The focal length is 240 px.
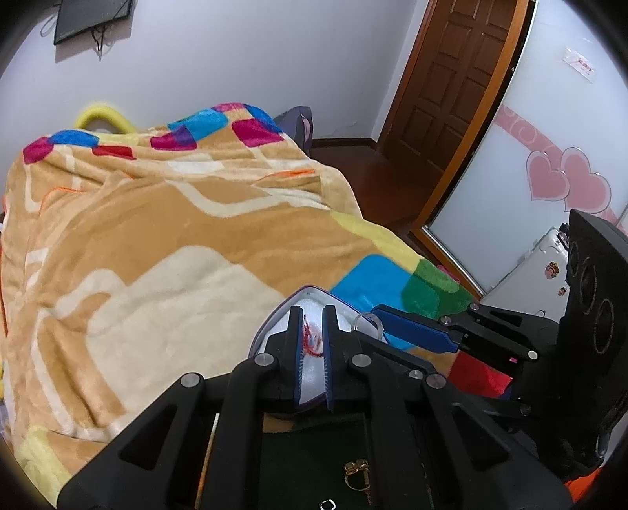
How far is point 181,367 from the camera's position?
14.7 cm

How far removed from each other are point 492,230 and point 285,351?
1.15 meters

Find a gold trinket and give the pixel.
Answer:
[356,475]

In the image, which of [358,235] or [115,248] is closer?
[115,248]

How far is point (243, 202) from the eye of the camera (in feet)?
0.90

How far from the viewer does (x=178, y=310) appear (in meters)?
0.18

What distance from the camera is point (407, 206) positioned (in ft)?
4.91

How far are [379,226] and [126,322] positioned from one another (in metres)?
0.32

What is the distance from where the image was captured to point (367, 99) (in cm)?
161.8

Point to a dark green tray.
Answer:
(314, 463)

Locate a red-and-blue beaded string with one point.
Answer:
(312, 340)

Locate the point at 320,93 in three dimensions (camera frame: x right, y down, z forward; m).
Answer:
(0.037, -1.073, 1.373)

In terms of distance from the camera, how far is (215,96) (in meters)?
1.02

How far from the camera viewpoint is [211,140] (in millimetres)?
508

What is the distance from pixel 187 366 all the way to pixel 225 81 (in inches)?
53.06

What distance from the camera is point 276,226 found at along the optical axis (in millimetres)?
268

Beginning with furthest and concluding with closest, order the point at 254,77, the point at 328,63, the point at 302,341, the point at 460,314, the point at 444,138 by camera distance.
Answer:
1. the point at 444,138
2. the point at 328,63
3. the point at 254,77
4. the point at 460,314
5. the point at 302,341

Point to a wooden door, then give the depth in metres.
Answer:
(455, 79), 1.139 metres

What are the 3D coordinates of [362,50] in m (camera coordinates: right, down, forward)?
(0.329, -1.403, 1.211)

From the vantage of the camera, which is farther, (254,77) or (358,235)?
(254,77)

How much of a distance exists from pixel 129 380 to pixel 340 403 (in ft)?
0.55
